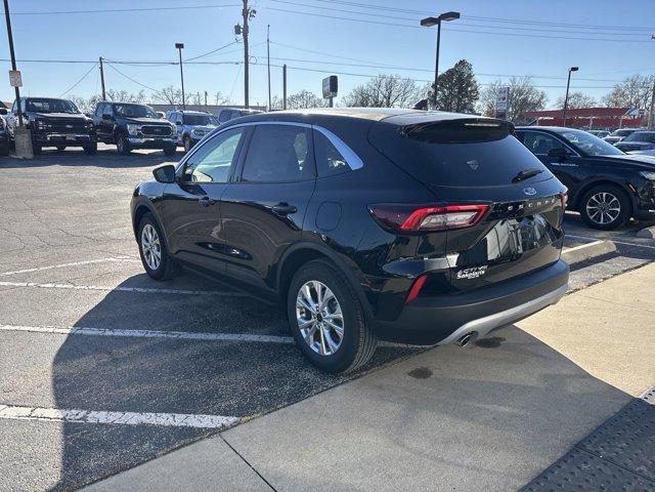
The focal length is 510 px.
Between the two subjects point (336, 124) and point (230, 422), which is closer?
point (230, 422)

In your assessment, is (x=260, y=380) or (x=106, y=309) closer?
(x=260, y=380)

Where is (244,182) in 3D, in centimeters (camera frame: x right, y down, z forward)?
(-67, -50, 407)

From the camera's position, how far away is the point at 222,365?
366cm

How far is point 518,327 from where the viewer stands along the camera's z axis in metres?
4.36

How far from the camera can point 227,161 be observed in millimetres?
4371

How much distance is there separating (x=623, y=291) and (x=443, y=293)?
3.42 m

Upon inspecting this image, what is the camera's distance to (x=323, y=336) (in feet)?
11.4

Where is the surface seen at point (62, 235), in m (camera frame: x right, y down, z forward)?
(-4.07, -0.17, 7.85)

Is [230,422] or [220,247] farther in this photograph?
[220,247]

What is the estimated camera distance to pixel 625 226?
8945 millimetres

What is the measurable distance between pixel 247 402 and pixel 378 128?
1.91 metres

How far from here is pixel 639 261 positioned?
6.57 metres

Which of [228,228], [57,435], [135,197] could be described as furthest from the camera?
[135,197]

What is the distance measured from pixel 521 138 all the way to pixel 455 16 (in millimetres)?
13840

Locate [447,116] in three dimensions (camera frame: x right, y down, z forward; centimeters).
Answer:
(81, -88, 345)

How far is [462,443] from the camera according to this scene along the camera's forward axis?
9.12 feet

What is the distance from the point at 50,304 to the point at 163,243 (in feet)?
3.90

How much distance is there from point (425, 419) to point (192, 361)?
1724mm

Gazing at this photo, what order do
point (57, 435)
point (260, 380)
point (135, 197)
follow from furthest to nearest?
point (135, 197) → point (260, 380) → point (57, 435)

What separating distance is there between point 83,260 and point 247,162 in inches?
136

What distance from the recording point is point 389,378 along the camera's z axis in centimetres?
348

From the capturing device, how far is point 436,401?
3207 millimetres
